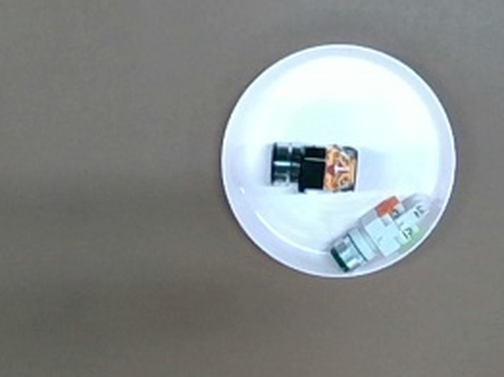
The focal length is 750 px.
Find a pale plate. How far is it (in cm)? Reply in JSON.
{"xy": [331, 95], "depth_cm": 59.7}
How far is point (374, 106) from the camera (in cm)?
59.9
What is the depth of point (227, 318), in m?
0.622
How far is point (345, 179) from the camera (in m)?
0.584
